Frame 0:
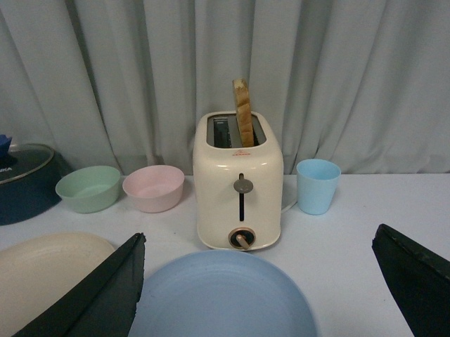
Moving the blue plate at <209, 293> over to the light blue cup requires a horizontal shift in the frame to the right.
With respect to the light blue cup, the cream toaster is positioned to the left in the frame.
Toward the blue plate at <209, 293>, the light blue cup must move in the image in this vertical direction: down.
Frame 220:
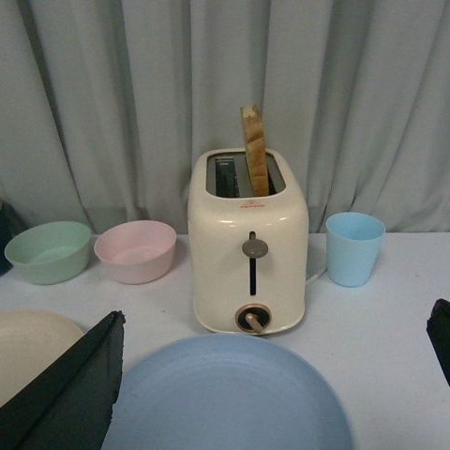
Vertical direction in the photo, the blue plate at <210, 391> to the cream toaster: up.
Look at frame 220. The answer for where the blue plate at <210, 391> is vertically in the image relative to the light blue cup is down.
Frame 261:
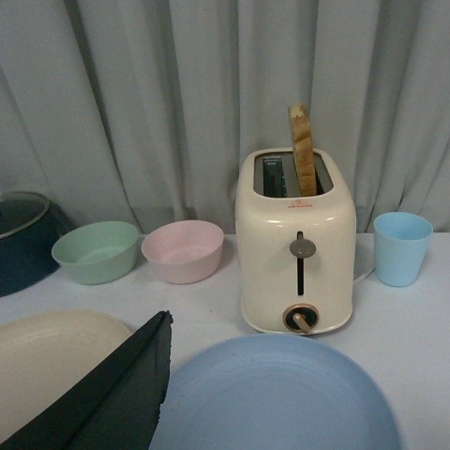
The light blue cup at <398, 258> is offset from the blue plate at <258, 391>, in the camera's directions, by 173 millimeters to the right, 122 millimeters up and 113 millimeters forward.
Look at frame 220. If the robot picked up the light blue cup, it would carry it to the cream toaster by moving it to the left in the frame.
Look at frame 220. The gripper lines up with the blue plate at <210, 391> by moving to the left.
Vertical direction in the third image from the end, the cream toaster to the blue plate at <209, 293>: down.
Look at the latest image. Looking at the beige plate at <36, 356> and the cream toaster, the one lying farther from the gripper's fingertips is the beige plate.
